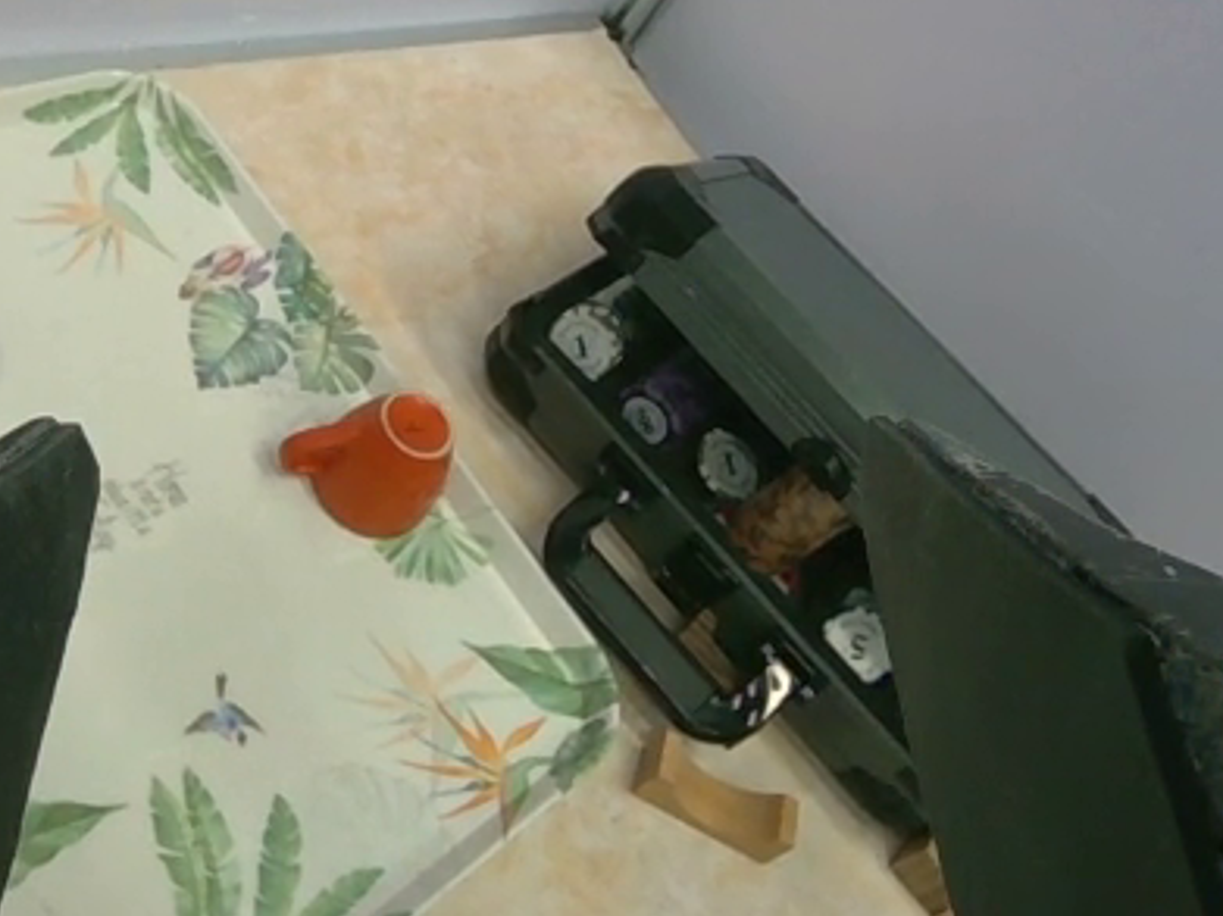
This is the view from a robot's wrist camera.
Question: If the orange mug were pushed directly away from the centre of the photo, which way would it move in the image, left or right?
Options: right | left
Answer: left

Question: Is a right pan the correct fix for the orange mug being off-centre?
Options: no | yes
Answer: no

